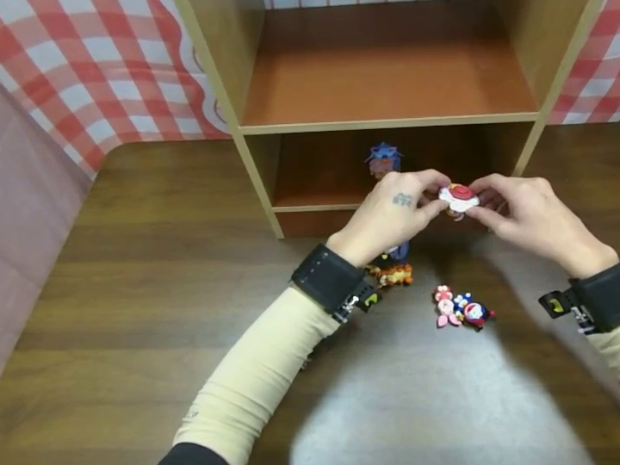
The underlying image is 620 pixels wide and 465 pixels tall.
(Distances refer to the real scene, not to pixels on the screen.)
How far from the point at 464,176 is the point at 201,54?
1.140 ft

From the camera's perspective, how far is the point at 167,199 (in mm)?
722

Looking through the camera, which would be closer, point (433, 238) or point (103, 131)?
point (433, 238)

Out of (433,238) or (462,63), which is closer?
(462,63)

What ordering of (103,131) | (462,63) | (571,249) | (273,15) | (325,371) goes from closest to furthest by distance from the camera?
(571,249) → (462,63) → (325,371) → (273,15) → (103,131)

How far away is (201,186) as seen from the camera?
2.435 ft

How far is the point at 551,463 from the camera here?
1.392ft

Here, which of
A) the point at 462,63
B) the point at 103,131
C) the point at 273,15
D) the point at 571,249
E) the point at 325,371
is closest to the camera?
the point at 571,249

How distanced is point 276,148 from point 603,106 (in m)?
0.556

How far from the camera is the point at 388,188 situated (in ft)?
1.417

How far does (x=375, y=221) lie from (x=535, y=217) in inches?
6.35

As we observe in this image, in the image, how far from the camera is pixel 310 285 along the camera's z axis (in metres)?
0.401

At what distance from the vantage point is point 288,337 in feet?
1.289

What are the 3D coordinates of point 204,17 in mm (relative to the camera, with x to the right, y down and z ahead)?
(-87, -197, 357)

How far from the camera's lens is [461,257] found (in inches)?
22.71

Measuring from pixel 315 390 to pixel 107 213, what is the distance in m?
0.463

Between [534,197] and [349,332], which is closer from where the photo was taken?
[534,197]

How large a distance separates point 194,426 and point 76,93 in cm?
59.0

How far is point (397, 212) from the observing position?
0.420 meters

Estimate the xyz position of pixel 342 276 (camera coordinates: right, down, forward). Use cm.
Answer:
(3.2, 4.7, 39.7)

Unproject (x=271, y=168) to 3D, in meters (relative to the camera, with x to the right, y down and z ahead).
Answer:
(-0.054, -0.101, 0.601)

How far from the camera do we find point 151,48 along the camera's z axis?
61.8 cm

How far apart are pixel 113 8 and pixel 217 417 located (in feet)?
1.874
